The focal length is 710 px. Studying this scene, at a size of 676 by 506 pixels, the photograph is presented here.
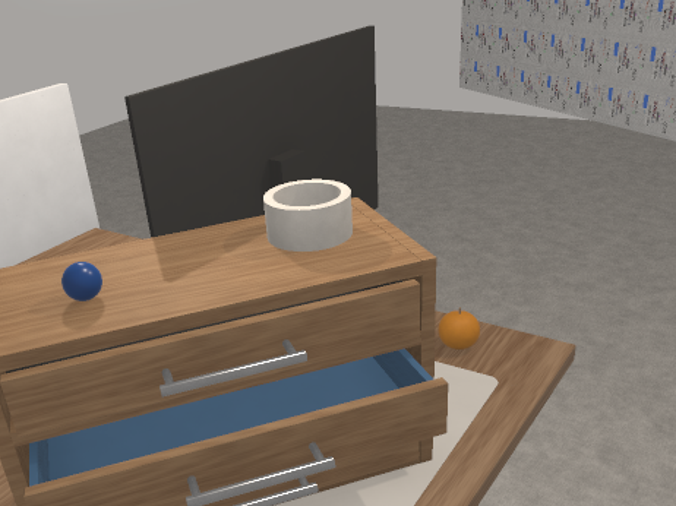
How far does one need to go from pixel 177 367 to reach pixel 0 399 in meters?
0.168

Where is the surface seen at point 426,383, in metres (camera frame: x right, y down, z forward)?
(0.088, 0.132, 0.716)

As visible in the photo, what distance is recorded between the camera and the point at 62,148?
150.4 centimetres

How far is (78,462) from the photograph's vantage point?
715 mm

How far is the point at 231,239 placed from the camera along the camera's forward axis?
2.687 ft

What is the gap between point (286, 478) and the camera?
0.640 metres

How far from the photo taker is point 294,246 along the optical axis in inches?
30.52

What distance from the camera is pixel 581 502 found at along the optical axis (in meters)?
1.889

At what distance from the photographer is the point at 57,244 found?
1.533 m

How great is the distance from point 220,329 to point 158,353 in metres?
0.062

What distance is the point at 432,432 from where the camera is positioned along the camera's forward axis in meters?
0.735

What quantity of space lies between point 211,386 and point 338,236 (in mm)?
218

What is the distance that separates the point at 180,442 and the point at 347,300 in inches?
9.40

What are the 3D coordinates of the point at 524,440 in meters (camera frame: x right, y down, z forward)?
(0.544, 0.554, 2.118)

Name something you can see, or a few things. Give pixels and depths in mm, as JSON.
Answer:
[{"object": "ball", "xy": [82, 281], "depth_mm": 673}]
